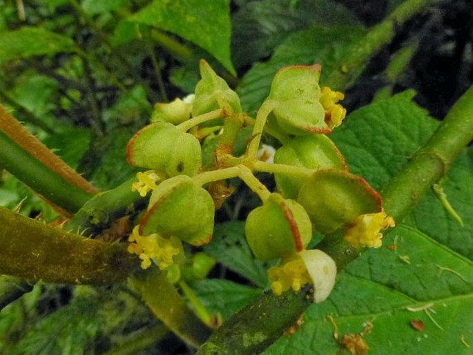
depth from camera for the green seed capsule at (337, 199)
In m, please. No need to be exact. Seen from the camera, the green seed capsule at (337, 199) lies at a depth of 0.13 meters.
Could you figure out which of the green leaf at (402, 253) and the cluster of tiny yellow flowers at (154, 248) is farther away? Comparing the green leaf at (402, 253) with the cluster of tiny yellow flowers at (154, 248), the object at greater depth is the green leaf.
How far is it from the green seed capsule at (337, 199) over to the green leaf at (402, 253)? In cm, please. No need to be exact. Between the green seed capsule at (337, 199) and the green leaf at (402, 253), the distance is 7 centimeters.
